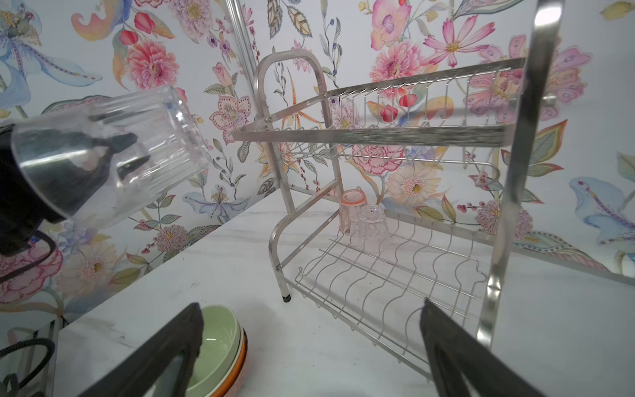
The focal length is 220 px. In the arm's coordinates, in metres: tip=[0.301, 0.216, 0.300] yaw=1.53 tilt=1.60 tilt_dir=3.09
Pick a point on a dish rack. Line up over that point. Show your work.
Dish rack: at (378, 135)
Where the gripper would land: below the picture
Gap right in the picture ≈ 0.063 m
Gap up in the picture ≈ 0.100 m
Picture right, in the arm's axes = (cos(yaw), sin(yaw)) = (cos(1.53), sin(1.53)) = (0.041, 0.999)
Picture up, in the arm's axes = (-sin(yaw), cos(yaw)) = (-0.999, 0.041)
Move = gap right · picture right + gap up · picture up = 0.063 · (0.041, 0.999) + 0.100 · (-0.999, 0.041) = (-0.097, 0.067) m
Target = tip + move = (0.301, 0.216) + (-0.097, 0.067) = (0.204, 0.283) m
Length of the move = √((-0.097)² + 0.067²) = 0.118 m
Lined up already (within 0.02 m)? 0.118 ≥ 0.02, so no
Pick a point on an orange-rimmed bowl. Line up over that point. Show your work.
Orange-rimmed bowl: at (242, 346)
Where the gripper would land: below the picture
Gap right in the picture ≈ -0.142 m
Gap up in the picture ≈ 0.135 m
Picture right, in the arm's axes = (cos(yaw), sin(yaw)) = (cos(1.53), sin(1.53)) = (0.041, 0.999)
Picture up, in the arm's axes = (-sin(yaw), cos(yaw)) = (-0.999, 0.041)
Move = gap right · picture right + gap up · picture up = -0.142 · (0.041, 0.999) + 0.135 · (-0.999, 0.041) = (-0.141, -0.136) m
Target = tip + move = (0.301, 0.216) + (-0.141, -0.136) = (0.160, 0.080) m
Length of the move = √((-0.141)² + (-0.136)²) = 0.196 m
Lined up already (within 0.02 m)? 0.196 ≥ 0.02, so no
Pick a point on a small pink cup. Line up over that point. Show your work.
Small pink cup: at (351, 209)
Where the gripper would land: below the picture
Gap right in the picture ≈ 0.059 m
Gap up in the picture ≈ 0.348 m
Picture right, in the arm's axes = (cos(yaw), sin(yaw)) = (cos(1.53), sin(1.53)) = (0.041, 0.999)
Picture up, in the arm's axes = (-sin(yaw), cos(yaw)) = (-0.999, 0.041)
Move = gap right · picture right + gap up · picture up = 0.059 · (0.041, 0.999) + 0.348 · (-0.999, 0.041) = (-0.345, 0.073) m
Target = tip + move = (0.301, 0.216) + (-0.345, 0.073) = (-0.044, 0.289) m
Length of the move = √((-0.345)² + 0.073²) = 0.353 m
Lined up already (within 0.02 m)? 0.353 ≥ 0.02, so no
